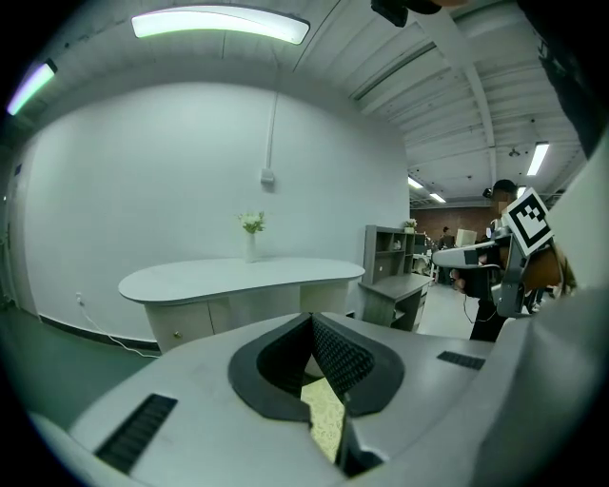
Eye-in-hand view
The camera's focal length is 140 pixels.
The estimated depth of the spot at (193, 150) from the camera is 69.0 cm.
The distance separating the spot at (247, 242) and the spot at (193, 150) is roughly 72.1 cm.
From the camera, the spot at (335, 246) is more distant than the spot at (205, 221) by 46.3 cm.
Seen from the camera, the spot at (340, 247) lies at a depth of 128.0 cm.
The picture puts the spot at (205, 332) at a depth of 42.1 cm.
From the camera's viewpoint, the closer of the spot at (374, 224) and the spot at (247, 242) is the spot at (247, 242).
